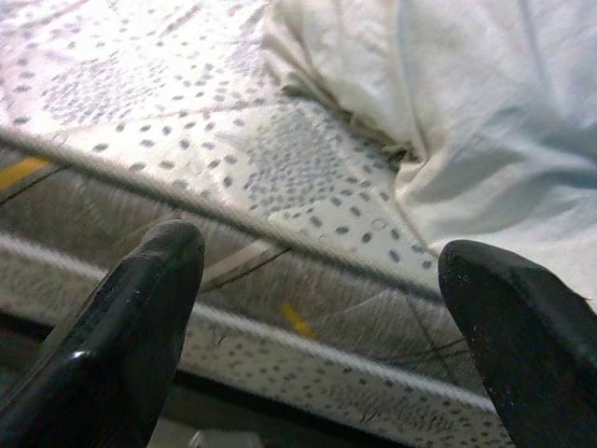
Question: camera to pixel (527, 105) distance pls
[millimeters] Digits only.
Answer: 191

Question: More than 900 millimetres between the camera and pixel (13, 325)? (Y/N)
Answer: N

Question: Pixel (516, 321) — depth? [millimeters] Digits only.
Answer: 70

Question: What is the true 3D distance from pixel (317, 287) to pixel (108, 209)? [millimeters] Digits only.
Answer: 136

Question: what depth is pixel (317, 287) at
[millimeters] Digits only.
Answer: 229

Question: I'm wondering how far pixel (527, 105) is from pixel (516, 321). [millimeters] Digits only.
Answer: 162

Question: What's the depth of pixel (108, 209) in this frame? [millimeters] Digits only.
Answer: 231

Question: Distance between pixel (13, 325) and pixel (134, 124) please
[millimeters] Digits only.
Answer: 272

